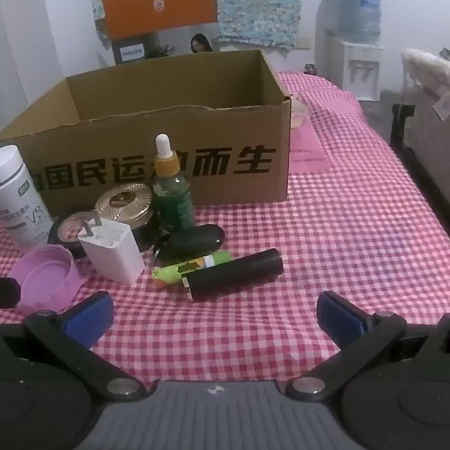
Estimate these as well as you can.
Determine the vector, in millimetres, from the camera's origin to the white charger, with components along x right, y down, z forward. (-81, 19, 232)
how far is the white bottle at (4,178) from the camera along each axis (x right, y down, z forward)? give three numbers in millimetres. (-189, -34, 238)
